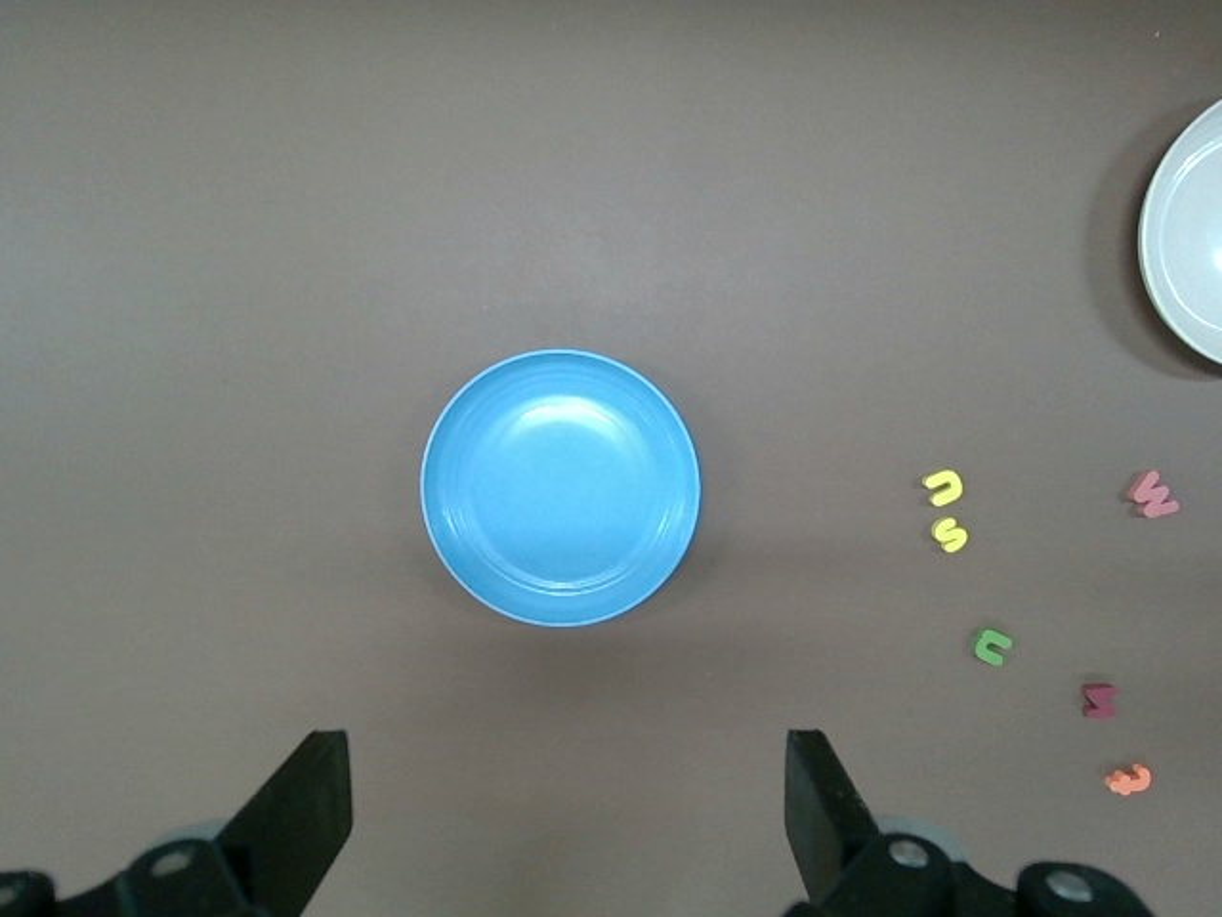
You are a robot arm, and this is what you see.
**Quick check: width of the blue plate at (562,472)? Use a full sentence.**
The width across the blue plate at (562,472) works out to 197 mm.

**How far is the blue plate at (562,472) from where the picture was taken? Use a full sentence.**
The scene depth at the blue plate at (562,472) is 542 mm.

